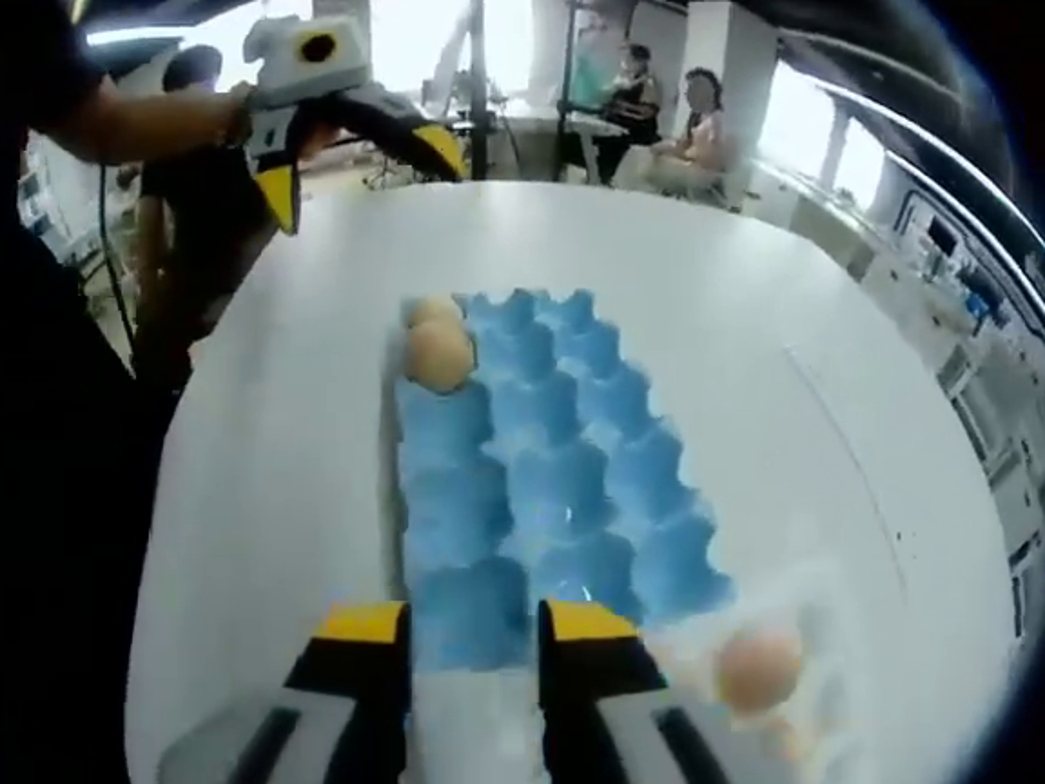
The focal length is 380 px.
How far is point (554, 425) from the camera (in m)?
0.20
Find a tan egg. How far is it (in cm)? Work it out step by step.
Position in the image: (439, 349)
Endpoints: (405, 355), (474, 355)
Size in the image = 474 - 405 = 69 px
Physical size ≈ 3.7 cm
Depth = focal length * physical size / size in the image = 380 * 3.7 / 69 = 20.4 cm
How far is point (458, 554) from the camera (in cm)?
15.6
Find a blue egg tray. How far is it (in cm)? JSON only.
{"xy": [545, 492], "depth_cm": 17.6}
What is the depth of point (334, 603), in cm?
16.3
